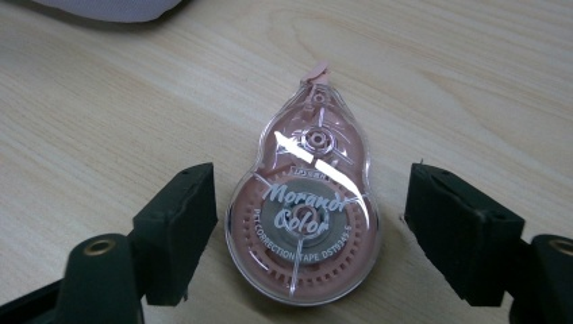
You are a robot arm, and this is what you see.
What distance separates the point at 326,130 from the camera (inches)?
4 in.
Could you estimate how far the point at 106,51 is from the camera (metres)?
About 0.14 m from the camera.
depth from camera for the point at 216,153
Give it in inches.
The camera is 5 in from the point at 216,153.
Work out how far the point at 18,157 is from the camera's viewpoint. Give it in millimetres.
About 118 mm.
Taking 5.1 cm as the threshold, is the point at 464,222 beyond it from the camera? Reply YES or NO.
YES.
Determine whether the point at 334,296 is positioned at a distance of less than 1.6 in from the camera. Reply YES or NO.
NO.
